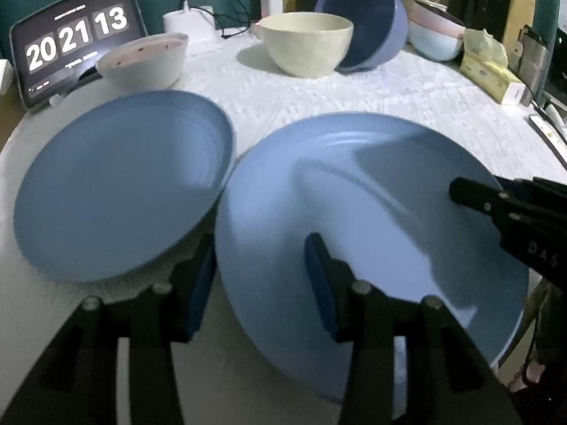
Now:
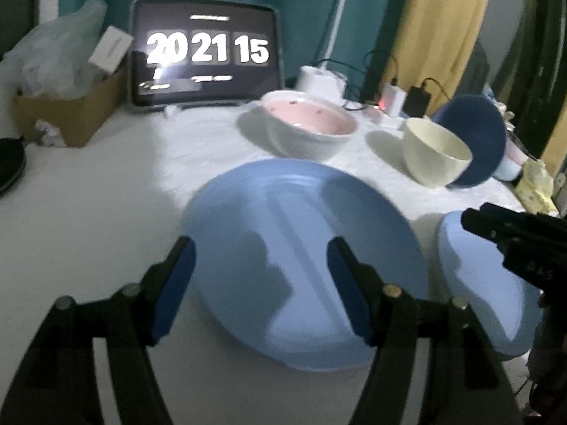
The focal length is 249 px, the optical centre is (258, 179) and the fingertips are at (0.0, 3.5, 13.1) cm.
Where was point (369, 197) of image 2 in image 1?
[189, 105]
